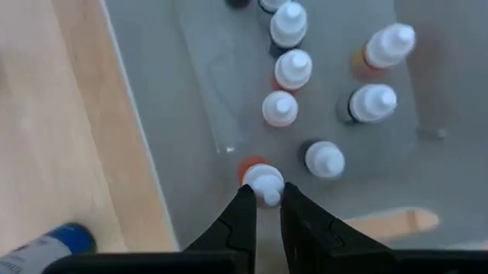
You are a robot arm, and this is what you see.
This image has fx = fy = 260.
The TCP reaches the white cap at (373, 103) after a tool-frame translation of 6.1 cm to the right, 3.0 cm up and 4.3 cm forward.
